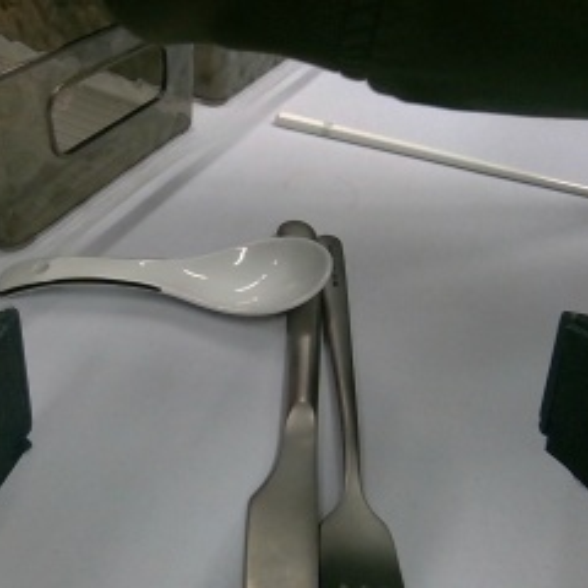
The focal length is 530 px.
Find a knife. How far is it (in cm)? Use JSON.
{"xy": [282, 532], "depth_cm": 15.6}
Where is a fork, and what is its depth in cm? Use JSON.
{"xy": [358, 547], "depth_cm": 15.3}
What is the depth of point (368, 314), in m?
0.225
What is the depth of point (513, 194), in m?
0.300
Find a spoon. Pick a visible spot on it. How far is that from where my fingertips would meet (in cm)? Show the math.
Where the fingertips would meet: at (285, 324), depth ≈ 11.2 cm
Spoon: at (258, 278), depth ≈ 23.3 cm
Forward = object depth - fingertip depth = 23.3 - 11.2 = 12.1 cm
Right of the fingertips ≈ 0.0 cm
Down from the fingertips ≈ -1.3 cm
Total distance = sqrt(forward^2 + right^2 + down^2) = sqrt(12.1^2 + 0.0^2 + (-1.3)^2) = 12.2 cm
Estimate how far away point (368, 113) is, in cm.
35.7
